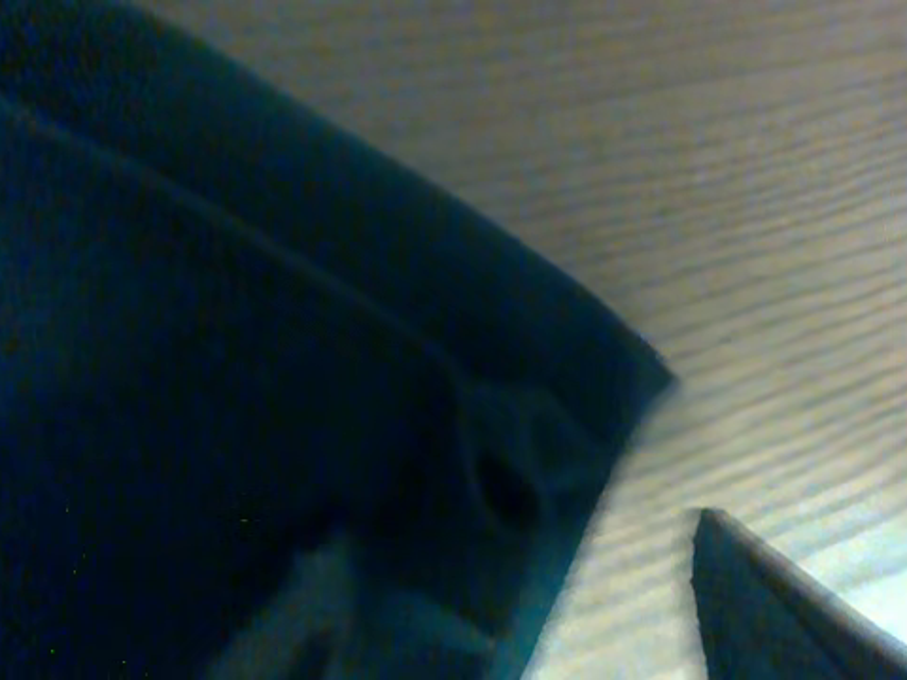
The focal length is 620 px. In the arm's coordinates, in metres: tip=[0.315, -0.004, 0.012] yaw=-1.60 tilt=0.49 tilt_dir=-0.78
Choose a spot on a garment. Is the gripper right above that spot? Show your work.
Garment: at (257, 361)
Going straight down, the gripper lands at: (475, 516)
Gap right in the image ≈ -0.037 m
Gap up in the image ≈ 0.031 m
Image right, in the arm's axes = (cos(yaw), sin(yaw)) = (cos(-1.60), sin(-1.60)) = (-0.029, -1.000)
Image up, in the arm's axes = (-sin(yaw), cos(yaw)) = (1.000, -0.029)
Move = gap right × image right + gap up × image up = -0.037 × (-0.029, -1.000) + 0.031 × (1.000, -0.029) = (0.032, 0.036) m
Goal = tip + move = (0.315, -0.004) + (0.032, 0.036) = (0.347, 0.032) m
Distance to move = √(0.032² + 0.036²) = 0.048 m
Lined up (within 0.02 m)? 0.048 ≥ 0.02, so no
